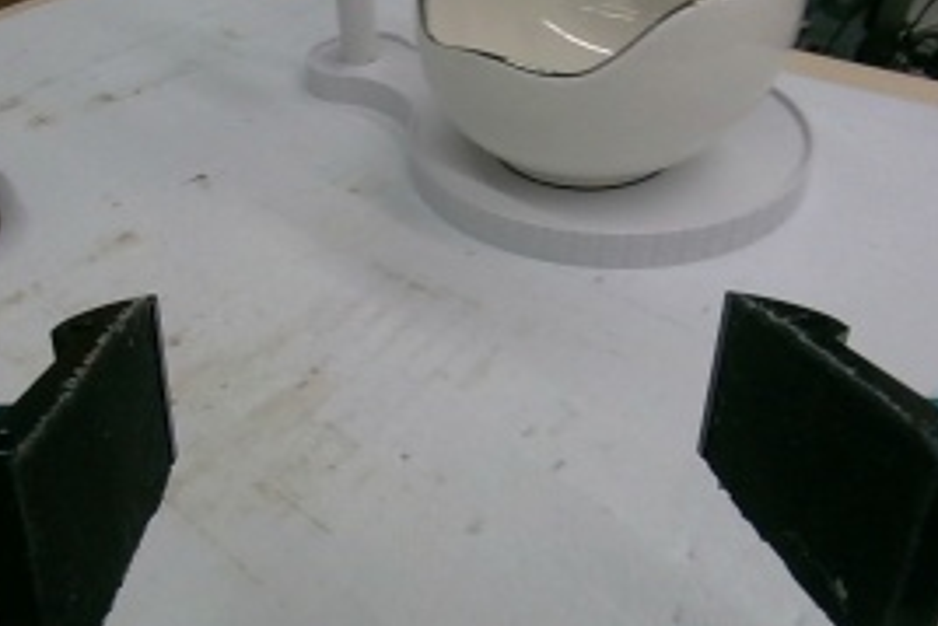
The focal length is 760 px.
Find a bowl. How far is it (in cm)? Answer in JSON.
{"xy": [551, 78], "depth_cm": 24.2}
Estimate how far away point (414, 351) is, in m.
0.257
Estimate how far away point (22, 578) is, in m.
0.073
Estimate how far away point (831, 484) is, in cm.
8.4
